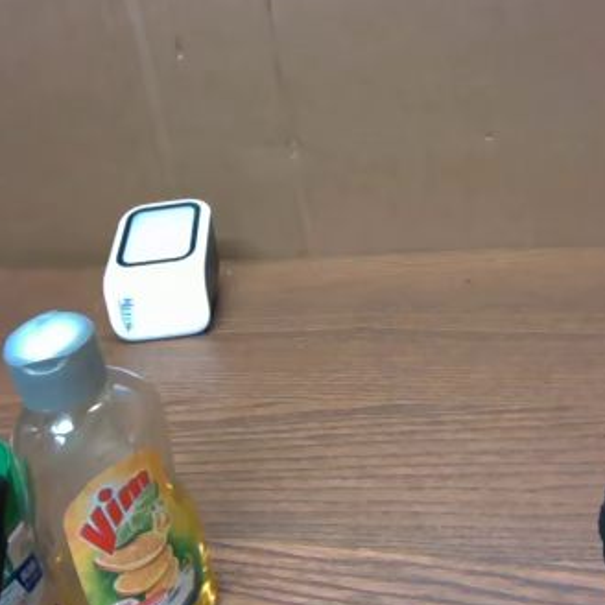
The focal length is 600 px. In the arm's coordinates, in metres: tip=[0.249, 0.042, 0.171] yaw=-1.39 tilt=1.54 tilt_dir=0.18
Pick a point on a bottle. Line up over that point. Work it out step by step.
Bottle: at (107, 508)
Spot straight below the gripper: below the image
Offset right in the image ≈ -0.091 m
Offset up in the image ≈ 0.095 m
Image right, in the arm's axes = (cos(yaw), sin(yaw)) = (cos(-1.39), sin(-1.39)) = (0.180, -0.984)
Image up, in the arm's axes = (-sin(yaw), cos(yaw)) = (0.984, 0.180)
Move = offset right * image right + offset up * image up = -0.091 * (0.180, -0.984) + 0.095 * (0.984, 0.180) = (0.077, 0.107) m
Target = tip + move = (0.249, 0.042) + (0.077, 0.107) = (0.326, 0.149) m
Length of the move = sqrt(0.077^2 + 0.107^2) = 0.132 m
Lined up already (within 0.02 m)? 0.132 >= 0.02, so no
